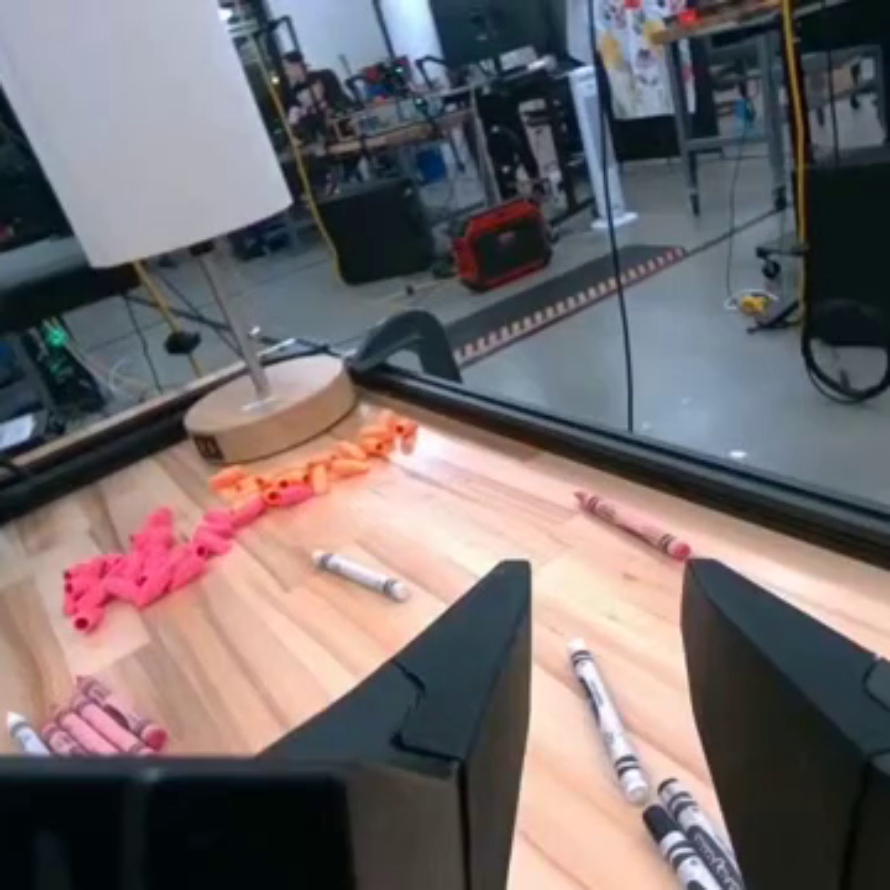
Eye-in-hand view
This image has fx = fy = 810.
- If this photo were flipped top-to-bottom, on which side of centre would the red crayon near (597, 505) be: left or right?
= right
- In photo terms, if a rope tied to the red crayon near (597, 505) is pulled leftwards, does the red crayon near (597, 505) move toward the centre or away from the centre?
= toward the centre
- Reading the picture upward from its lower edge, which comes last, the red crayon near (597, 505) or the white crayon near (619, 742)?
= the red crayon
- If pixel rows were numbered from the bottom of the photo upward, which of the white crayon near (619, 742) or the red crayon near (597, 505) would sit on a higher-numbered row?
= the red crayon
